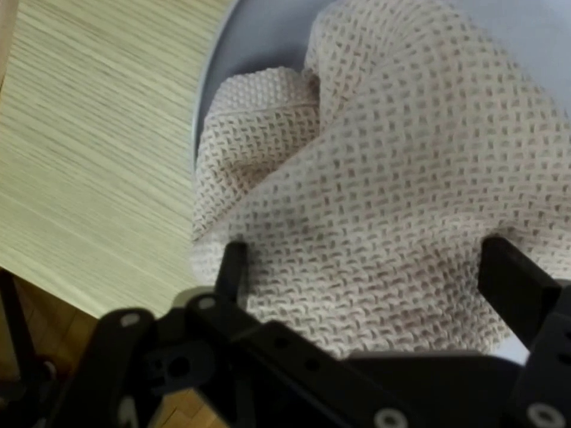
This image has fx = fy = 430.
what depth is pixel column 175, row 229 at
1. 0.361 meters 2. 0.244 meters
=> 2.
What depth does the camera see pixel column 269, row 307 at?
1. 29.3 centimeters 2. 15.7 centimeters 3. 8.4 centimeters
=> 2.
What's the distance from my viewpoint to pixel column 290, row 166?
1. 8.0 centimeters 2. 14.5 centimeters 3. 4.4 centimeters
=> 2.
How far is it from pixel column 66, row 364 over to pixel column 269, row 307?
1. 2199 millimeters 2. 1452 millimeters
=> 2.
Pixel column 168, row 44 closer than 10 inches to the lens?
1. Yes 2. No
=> 1.
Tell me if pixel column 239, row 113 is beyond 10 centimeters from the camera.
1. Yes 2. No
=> 1.
